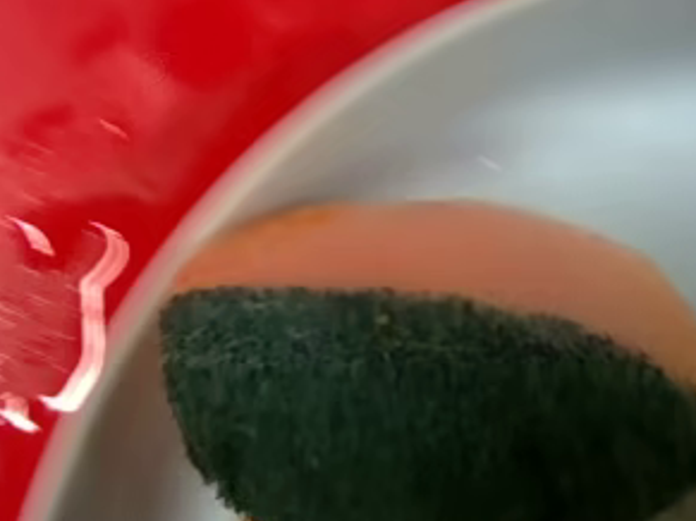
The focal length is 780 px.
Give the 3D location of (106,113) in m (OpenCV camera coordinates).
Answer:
(-0.031, -0.019, 0.104)

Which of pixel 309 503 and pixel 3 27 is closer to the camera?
pixel 309 503

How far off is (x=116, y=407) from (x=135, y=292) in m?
0.015

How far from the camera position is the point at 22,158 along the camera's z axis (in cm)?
10.3

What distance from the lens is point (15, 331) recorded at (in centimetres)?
10.1

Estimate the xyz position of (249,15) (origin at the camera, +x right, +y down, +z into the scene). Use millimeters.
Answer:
(-13, -32, 106)

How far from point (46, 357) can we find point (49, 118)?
3.1 cm

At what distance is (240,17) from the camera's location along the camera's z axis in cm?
10.6

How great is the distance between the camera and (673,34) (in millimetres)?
102

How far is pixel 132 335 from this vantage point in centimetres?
10.0

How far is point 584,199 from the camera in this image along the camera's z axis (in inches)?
4.03

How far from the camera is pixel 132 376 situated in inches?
3.86

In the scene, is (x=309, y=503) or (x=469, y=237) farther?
(x=469, y=237)

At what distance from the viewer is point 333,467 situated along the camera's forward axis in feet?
0.231

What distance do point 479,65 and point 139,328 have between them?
2.19 inches

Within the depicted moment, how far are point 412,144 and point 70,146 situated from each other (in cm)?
4.4

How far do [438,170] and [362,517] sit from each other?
0.049 metres

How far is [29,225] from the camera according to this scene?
10.2 cm

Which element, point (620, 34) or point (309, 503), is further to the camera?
point (620, 34)

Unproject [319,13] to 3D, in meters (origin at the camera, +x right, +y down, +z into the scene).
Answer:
(-0.004, -0.033, 0.106)
